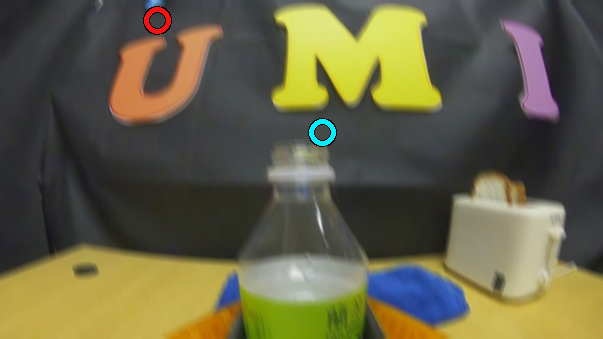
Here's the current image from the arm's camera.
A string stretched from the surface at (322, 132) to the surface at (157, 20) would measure 0.581 m.
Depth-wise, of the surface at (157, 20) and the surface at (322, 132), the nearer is the surface at (322, 132).
